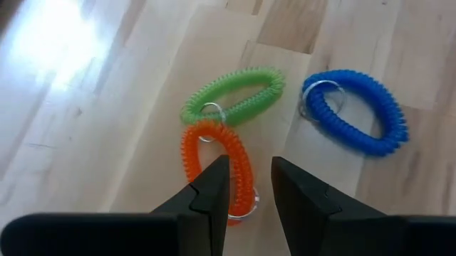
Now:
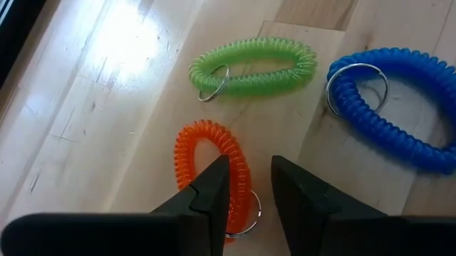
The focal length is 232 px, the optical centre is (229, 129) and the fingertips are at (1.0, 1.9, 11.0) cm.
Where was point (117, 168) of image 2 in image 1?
[114, 169]
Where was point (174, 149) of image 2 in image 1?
[182, 147]
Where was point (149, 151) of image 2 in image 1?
[149, 151]
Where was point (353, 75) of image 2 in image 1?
[321, 88]
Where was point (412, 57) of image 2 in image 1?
[358, 77]
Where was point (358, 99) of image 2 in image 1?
[326, 106]
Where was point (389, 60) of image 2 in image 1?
[344, 78]
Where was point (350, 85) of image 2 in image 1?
[319, 96]
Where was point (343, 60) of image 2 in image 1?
[313, 77]
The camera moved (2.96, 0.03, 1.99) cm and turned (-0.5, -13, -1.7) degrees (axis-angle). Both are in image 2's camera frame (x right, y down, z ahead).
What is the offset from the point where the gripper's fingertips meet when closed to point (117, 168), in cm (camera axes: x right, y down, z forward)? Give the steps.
Same point in image 1: (114, 169)
Lens distortion: small
Corrected for the turn = (114, 169) rotated by (0.5, 13, 1.7) degrees = (173, 161)
Parallax in x = 173 - 117 = 56 px
Pixels from centre = 173 - 229 = -56 px
Depth = (focal length × move right - pixels from centre × move ahead) / parallax = (232 × 2.96 - (-56) × 1.99) / 56 = (686.72 - (-111.44)) / 56 = 798.16 / 56 = 14.3 cm
Right of the camera = (x - centre x) × depth / focal length = (117 - 229) × 14.3 / 232 = -6.9 cm
Down from the camera = (y - centre y) × depth / focal length = (168 - 129) × 14.3 / 232 = 2.4 cm
From the fingertips = (right, down, depth) - fingertips = (-6.9, 2.4, 14.3) - (1.0, 1.9, 11.0) = (-7.9, 0.5, 3.3) cm
Between the fingers? no
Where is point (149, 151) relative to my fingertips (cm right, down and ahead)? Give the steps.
Same point in image 1: (149, 151)
Lens distortion: small
Corrected for the turn = (149, 151) rotated by (0.5, 13, 1.7) degrees = (204, 146)
Parallax in x = 204 - 149 = 55 px
Pixels from centre = 204 - 229 = -25 px
Depth = (focal length × move right - pixels from centre × move ahead) / parallax = (232 × 2.96 - (-25) × 1.99) / 55 = (686.72 - (-49.75)) / 55 = 736.47 / 55 = 13.4 cm
Right of the camera = (x - centre x) × depth / focal length = (149 - 229) × 13.4 / 232 = -4.6 cm
Down from the camera = (y - centre y) × depth / focal length = (151 - 129) × 13.4 / 232 = 1.3 cm
From the fingertips = (right, down, depth) - fingertips = (-4.6, 1.3, 13.4) - (1.0, 1.9, 11.0) = (-5.6, -0.6, 2.4) cm
Between the fingers? no
